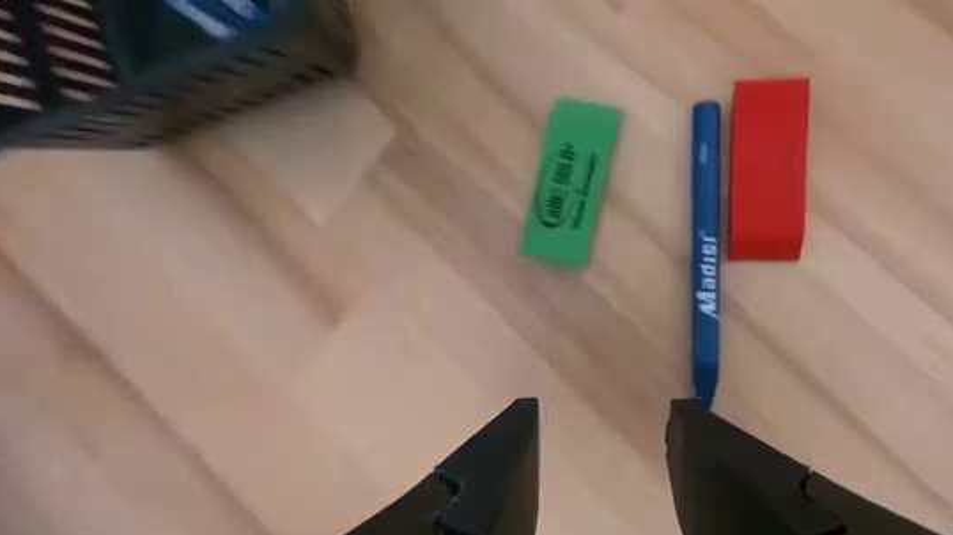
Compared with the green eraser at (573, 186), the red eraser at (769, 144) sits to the right in the photo.
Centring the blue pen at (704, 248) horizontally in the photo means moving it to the left.
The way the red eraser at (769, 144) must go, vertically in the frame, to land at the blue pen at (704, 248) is down.
